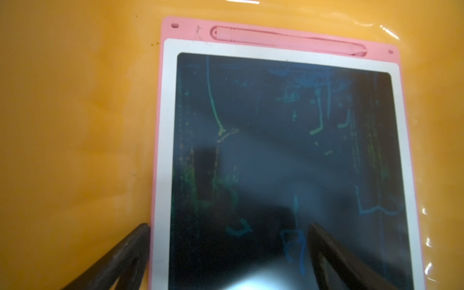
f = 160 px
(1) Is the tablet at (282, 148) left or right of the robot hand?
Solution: Right
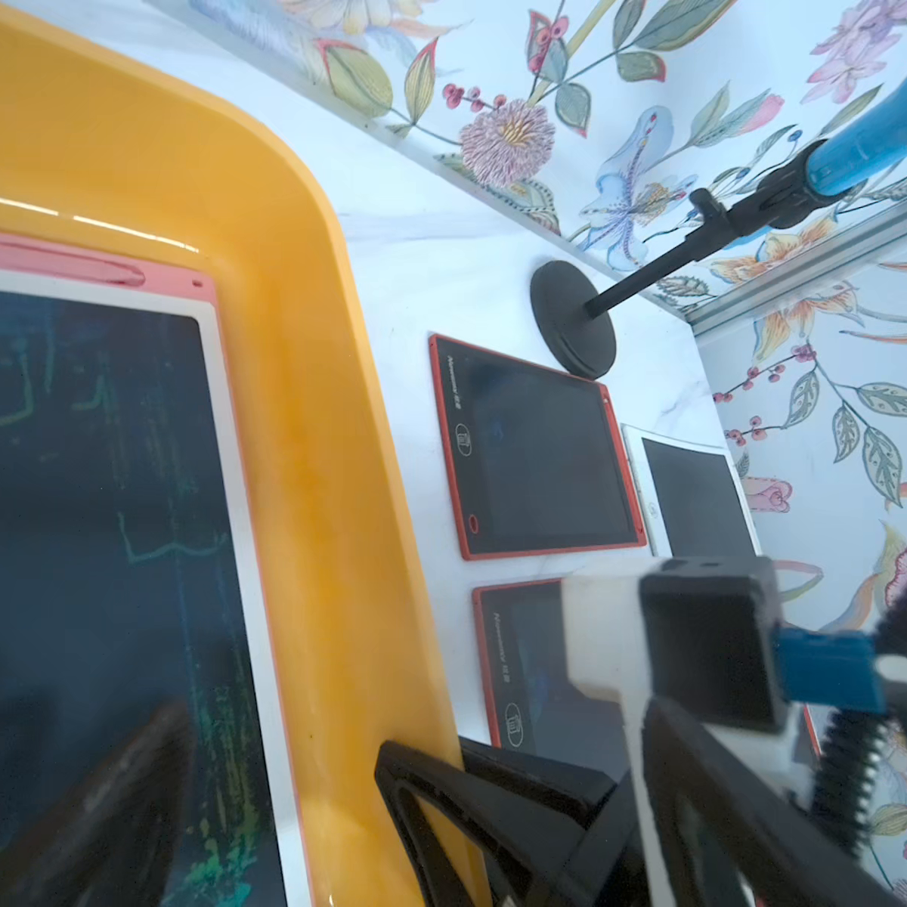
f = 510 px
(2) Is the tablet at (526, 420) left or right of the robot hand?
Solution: Right
